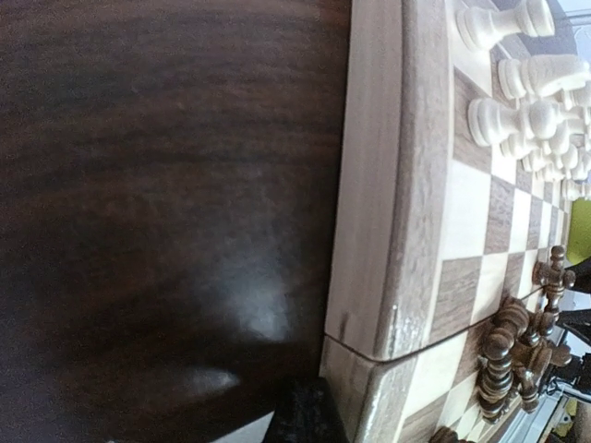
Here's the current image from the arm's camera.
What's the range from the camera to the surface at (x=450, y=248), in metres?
Depth: 0.09m.
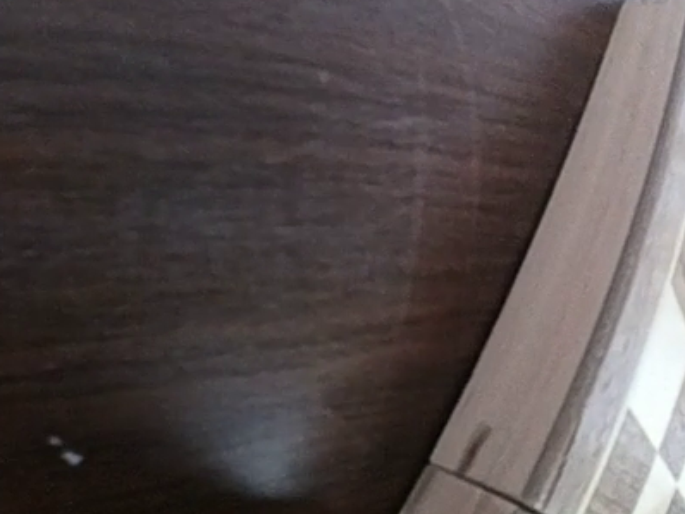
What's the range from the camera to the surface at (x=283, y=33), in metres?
Depth: 0.08m.
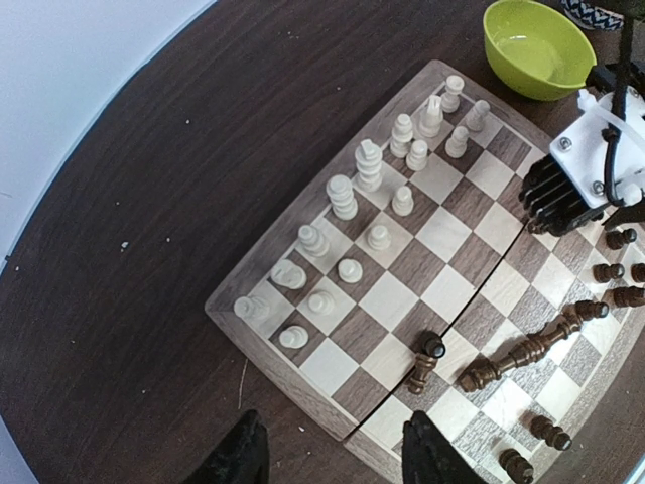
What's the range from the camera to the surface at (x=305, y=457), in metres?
Depth: 0.24m.
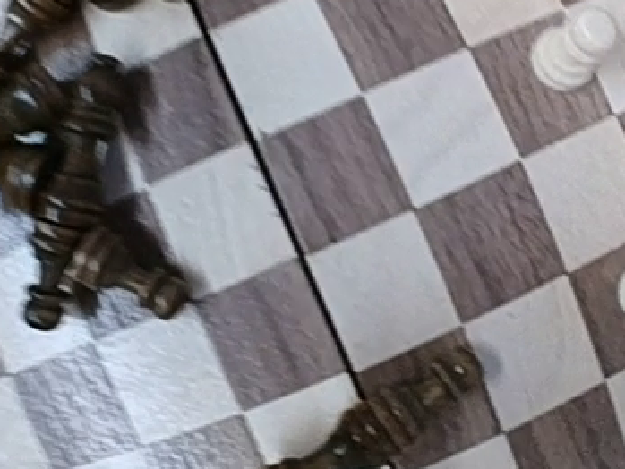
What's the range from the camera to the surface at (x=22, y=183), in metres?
Depth: 0.13m.
